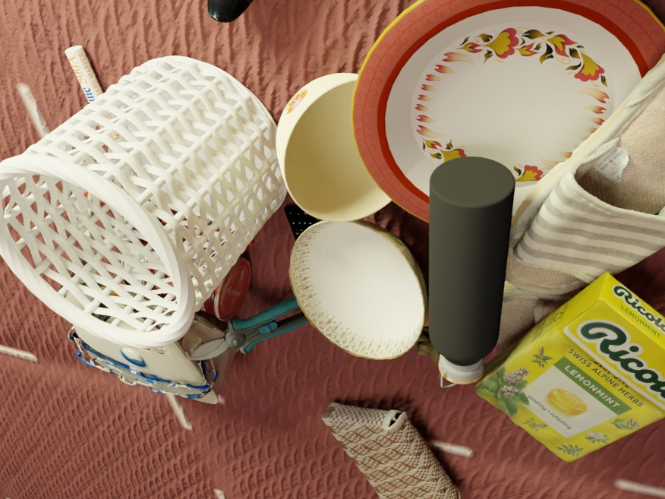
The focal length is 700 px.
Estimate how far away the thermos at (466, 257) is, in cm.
57.5
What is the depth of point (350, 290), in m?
0.625
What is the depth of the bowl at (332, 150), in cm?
55.9
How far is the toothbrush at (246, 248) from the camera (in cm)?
75.7
